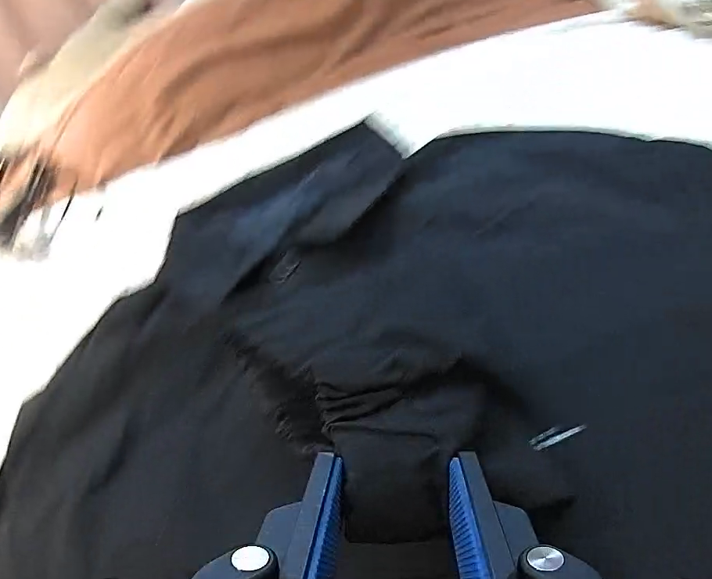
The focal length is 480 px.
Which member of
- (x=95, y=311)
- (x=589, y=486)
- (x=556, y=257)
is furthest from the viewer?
(x=95, y=311)

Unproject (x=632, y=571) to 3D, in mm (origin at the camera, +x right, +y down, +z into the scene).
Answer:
(90, 91, 119)

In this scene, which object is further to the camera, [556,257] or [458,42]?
[458,42]

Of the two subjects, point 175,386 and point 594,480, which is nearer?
point 594,480

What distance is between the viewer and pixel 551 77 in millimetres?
375

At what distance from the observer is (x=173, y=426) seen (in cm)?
25.4

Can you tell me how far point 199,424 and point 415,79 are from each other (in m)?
0.382

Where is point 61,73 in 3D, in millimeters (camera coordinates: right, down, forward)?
(-602, -456, 777)

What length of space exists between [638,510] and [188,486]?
208 mm

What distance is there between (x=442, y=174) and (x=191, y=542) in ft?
0.858

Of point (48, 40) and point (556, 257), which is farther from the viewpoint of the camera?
point (48, 40)

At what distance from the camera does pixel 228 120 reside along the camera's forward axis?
0.536 m

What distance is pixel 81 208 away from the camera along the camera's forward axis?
0.524 m

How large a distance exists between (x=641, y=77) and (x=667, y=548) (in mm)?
377

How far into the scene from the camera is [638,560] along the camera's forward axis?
12.0 centimetres

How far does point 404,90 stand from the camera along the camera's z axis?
1.464 feet

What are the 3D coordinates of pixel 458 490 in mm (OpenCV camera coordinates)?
(22, 44, 97)

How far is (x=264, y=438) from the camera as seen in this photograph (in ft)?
0.745

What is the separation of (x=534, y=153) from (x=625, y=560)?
246mm

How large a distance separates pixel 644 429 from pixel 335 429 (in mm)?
115

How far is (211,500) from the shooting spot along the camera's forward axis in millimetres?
213

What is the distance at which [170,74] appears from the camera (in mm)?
527

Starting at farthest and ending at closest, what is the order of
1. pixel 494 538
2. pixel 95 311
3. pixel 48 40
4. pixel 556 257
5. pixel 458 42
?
pixel 48 40, pixel 458 42, pixel 95 311, pixel 556 257, pixel 494 538
